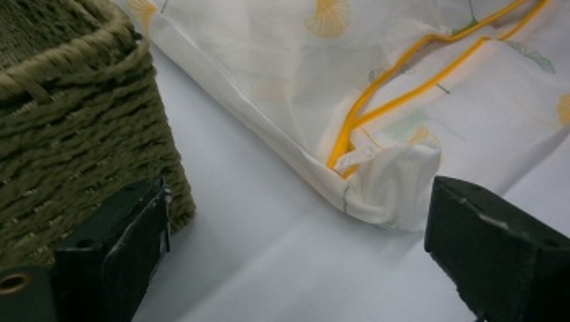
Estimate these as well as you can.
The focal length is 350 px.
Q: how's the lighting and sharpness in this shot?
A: dim and a bit soft
Q: Please determine whether the spot at pixel (12, 183) is closer to the camera than the spot at pixel (261, 238). Yes or no?
A: Yes.
Q: In this picture, how far from the camera is the pillowcase near (379, 196)? (in centimetres) Just the number.
A: 18.7
Q: Depth of the spot at pixel (198, 149) from the viewer? (in centimetres) Just the number.
A: 23.1
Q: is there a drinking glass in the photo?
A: no, there's no drinking glass in view.
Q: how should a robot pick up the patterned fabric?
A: pinch a raised fold or the bunched corner gently and lift slowly so it doesn't snag.
